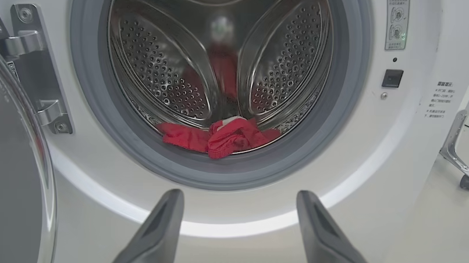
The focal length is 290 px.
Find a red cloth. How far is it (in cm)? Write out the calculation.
Pixel: (234, 135)
Edge pixels: (166, 143), (279, 133)
Span in pixels = √((279 - 166)² + (143 - 133)²) = 113 px
True span ≈ 16.3 cm
Distance = focal length × true span / span in pixels = 290 × 16.3 / 113 = 41.8 cm
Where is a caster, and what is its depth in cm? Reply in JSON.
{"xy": [466, 182], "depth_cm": 92.8}
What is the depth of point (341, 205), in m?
0.394
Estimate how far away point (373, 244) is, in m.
0.446
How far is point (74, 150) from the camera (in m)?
0.339
